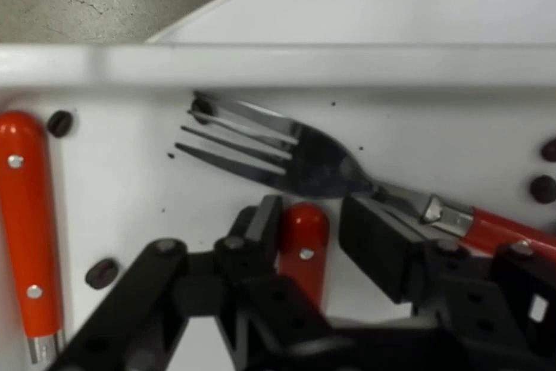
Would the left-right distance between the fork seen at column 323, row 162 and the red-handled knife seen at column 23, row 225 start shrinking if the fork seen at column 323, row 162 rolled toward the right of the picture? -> no
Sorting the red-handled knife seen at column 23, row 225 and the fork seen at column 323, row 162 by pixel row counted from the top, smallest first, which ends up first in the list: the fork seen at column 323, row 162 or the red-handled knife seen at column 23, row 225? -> the fork
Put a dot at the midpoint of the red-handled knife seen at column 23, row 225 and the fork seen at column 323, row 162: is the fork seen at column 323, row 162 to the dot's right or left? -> right
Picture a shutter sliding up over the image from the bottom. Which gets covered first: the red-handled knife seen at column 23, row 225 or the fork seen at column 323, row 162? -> the red-handled knife
